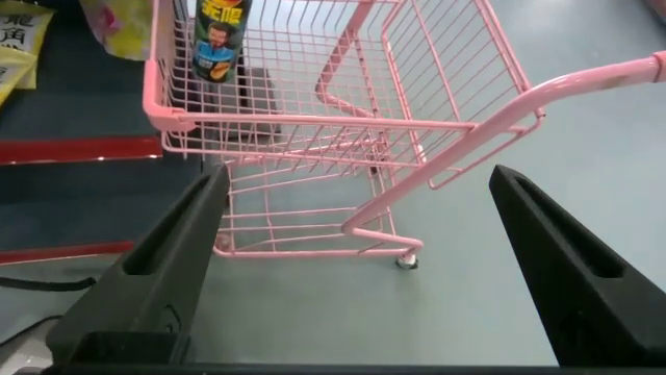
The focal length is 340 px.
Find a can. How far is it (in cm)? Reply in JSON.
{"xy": [221, 16], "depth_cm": 43.2}
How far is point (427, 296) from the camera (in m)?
1.10
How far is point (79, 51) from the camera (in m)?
0.63
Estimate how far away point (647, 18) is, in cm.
224.1
